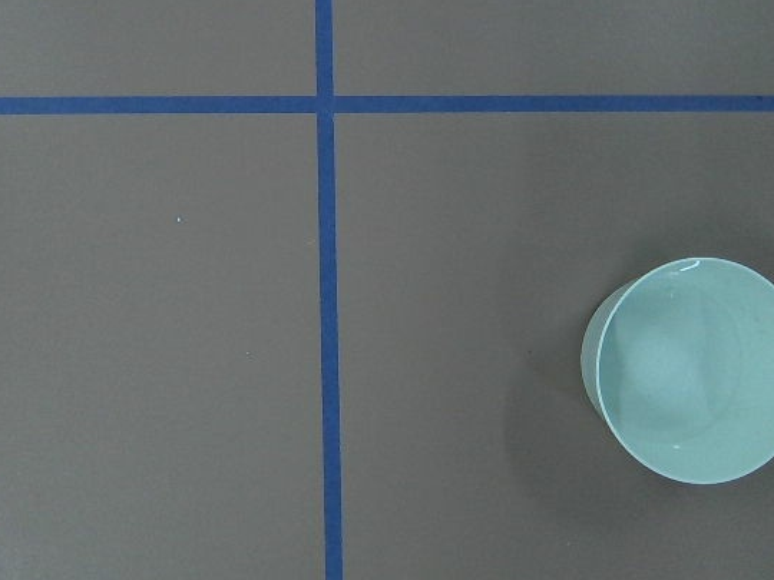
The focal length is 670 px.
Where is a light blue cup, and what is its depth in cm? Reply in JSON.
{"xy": [685, 347], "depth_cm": 40.5}
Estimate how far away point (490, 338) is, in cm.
40.1
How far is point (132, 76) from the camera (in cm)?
39.3
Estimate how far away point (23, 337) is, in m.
0.386
